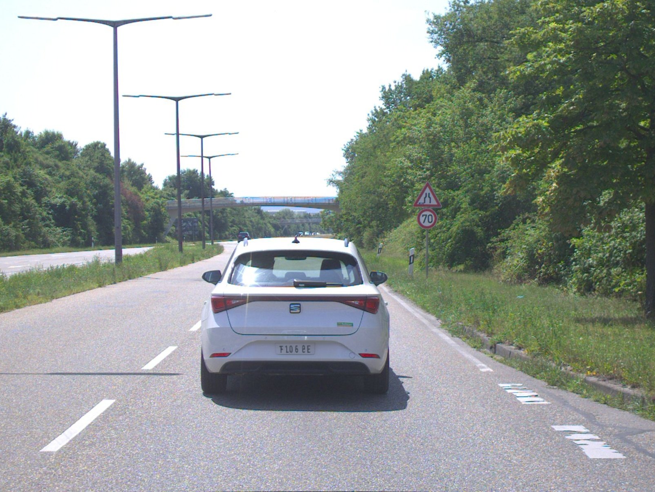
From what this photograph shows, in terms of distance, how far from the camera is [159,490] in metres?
8.35

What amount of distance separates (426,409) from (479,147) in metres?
37.8

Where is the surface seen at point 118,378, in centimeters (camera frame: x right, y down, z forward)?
(-217, 136, 1453)

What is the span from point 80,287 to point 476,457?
25278 millimetres

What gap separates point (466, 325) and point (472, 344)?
311cm

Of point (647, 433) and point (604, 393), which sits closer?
point (647, 433)

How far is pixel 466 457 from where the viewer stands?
9.73 metres

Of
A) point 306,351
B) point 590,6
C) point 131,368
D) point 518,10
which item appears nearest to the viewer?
point 306,351

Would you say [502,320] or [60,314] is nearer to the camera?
[502,320]

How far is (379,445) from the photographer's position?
33.1 ft

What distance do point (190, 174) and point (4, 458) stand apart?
6765cm

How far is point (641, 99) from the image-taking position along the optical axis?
20536 millimetres

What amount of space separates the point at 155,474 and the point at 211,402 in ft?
9.55

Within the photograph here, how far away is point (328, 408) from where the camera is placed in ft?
39.6

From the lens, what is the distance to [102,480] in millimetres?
8608

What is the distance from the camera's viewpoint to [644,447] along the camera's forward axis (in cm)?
1024

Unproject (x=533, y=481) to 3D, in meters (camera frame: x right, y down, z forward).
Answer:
(1.26, 1.43, 8.60)

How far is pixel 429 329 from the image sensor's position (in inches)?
875

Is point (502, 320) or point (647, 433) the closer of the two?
point (647, 433)

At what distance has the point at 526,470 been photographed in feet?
29.4

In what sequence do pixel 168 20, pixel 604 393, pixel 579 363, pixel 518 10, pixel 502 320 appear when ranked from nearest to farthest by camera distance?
pixel 604 393 < pixel 579 363 < pixel 502 320 < pixel 168 20 < pixel 518 10

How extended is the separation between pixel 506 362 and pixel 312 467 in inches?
303

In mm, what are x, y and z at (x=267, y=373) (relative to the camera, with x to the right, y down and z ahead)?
(-496, 1046, 11573)
